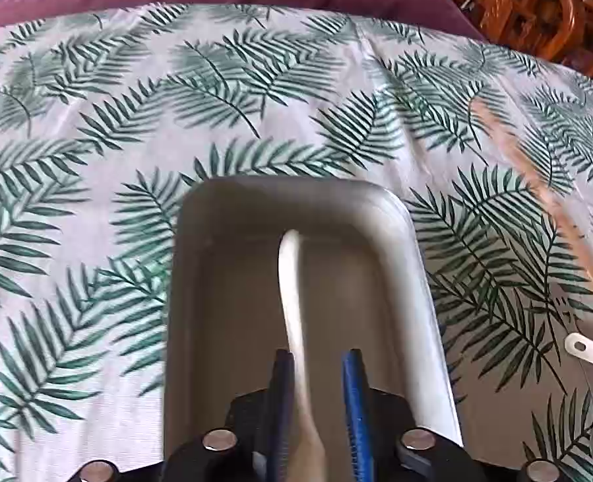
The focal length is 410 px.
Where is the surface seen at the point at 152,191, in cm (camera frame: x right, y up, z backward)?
(-10.1, 3.5, -27.1)

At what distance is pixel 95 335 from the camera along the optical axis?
206mm

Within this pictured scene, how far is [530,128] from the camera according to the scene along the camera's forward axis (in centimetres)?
39.5

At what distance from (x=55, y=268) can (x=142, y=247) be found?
61mm

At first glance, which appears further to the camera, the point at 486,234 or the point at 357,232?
the point at 486,234

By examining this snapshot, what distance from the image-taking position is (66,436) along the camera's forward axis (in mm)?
171

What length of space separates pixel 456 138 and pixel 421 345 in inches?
9.46

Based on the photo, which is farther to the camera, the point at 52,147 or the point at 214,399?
the point at 52,147

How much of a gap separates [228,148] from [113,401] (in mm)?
199

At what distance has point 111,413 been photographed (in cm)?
18.3

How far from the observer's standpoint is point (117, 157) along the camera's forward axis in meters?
0.287

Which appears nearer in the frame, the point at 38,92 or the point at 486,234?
the point at 486,234

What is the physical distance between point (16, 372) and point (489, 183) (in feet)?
1.248

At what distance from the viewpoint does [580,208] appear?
32.8 cm

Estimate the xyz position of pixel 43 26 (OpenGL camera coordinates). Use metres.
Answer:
(-0.350, 0.296, -0.420)

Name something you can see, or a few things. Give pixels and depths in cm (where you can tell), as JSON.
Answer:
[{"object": "wooden chopstick", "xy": [537, 189], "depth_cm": 33.3}, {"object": "white spoon", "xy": [299, 341]}, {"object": "grey metal tray", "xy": [386, 235], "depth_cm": 23.0}]

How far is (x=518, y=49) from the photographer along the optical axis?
2.368 feet

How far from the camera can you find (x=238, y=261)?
0.790ft
